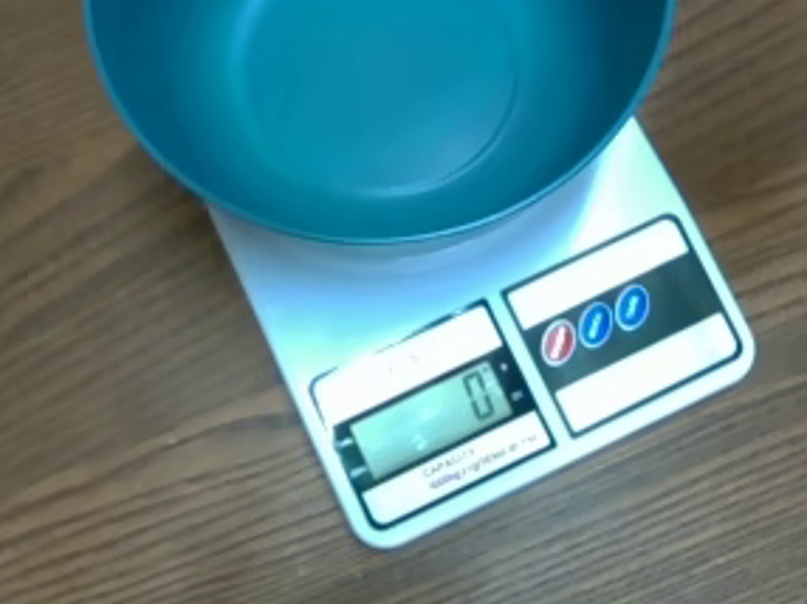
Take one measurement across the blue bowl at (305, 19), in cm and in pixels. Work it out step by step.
Real size ≈ 16.2 cm
Edge pixels: (88, 19), (670, 19)
Size in the image = 670 - 88 = 582 px
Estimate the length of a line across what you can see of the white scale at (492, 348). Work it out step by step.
Real size ≈ 15.2 cm
Edge pixels: (289, 387), (687, 206)
Size in the image = √((687 - 289)² + (387 - 206)²) = 437 px
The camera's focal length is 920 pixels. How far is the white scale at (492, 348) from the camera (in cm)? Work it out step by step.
Distance from the camera = focal length · real size / size in the image = 920 · 15.2 / 437 = 32.0 cm
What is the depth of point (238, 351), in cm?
33.6
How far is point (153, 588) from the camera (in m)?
0.317
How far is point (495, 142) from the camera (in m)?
0.316
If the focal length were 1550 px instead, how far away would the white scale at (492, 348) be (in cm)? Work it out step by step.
Distance from the camera = focal length · real size / size in the image = 1550 · 15.2 / 437 = 53.9 cm
